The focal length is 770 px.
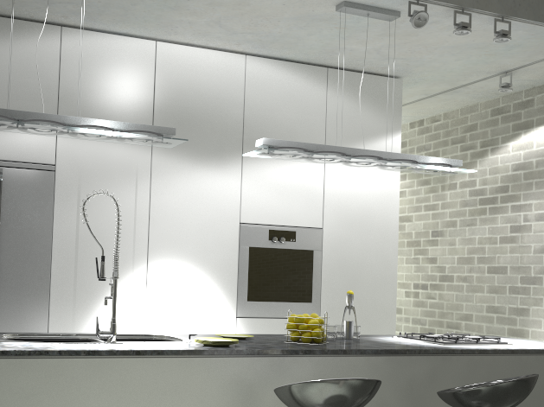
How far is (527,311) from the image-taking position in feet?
21.2

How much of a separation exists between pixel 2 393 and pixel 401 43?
146 inches

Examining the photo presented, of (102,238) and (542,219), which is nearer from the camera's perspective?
(102,238)

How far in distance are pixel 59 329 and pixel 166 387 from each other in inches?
75.1

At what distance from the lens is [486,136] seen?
23.3 ft

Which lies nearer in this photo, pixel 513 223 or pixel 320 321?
pixel 320 321

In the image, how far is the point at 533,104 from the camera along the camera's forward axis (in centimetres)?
662

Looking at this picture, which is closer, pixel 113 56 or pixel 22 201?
pixel 22 201

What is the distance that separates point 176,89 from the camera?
5542 mm

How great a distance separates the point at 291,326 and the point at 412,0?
6.85 ft

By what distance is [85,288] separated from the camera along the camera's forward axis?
5141mm

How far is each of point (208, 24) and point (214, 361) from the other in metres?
2.57

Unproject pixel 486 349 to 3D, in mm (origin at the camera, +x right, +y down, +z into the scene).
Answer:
(1156, 791, 4190)

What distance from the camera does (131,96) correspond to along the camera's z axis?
5.39m

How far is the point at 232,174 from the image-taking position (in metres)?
5.68

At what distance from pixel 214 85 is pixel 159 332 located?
6.03 ft

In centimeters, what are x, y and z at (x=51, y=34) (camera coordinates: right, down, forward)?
(-149, -114, 518)

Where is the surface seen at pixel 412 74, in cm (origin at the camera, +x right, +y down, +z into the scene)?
(112, -103, 634)

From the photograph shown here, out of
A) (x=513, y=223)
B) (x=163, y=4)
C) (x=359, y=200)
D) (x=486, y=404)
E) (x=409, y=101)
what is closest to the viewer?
(x=486, y=404)

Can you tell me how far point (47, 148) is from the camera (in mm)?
5103

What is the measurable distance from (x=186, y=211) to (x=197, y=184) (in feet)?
0.71

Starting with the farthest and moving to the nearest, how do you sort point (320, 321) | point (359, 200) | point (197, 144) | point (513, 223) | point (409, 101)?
point (409, 101), point (513, 223), point (359, 200), point (197, 144), point (320, 321)

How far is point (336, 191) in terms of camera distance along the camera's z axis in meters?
6.06
